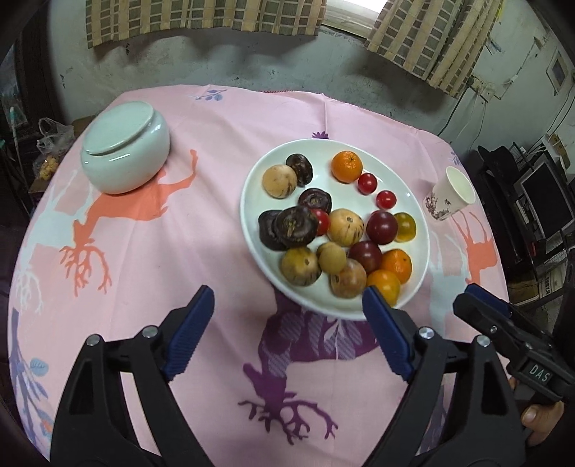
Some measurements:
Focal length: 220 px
Operator: Estimate the distance between the camera and the spot at (176, 253). (Unit: inches) Digits only.
Robot: 8.6
Operator: Need the camera-distance difference: the spot at (440, 240) minus the pale green lidded ceramic jar at pixel (125, 147). (Unit: inches) Digits only.
Robot: 4.3
Operator: Checking: how far is the white oval plate at pixel (251, 201) from my camera right now? (Unit: inches) Digits only.
Robot: 9.8
